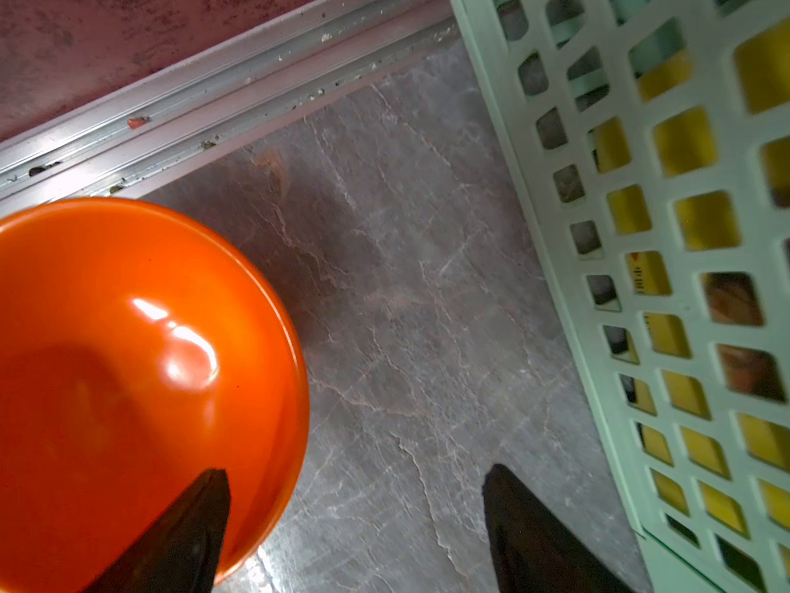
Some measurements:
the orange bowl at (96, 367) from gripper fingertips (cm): 11.4
